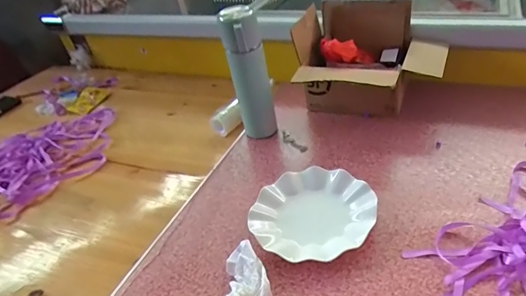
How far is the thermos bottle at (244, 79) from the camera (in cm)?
71.0
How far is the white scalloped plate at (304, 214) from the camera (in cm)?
59.0
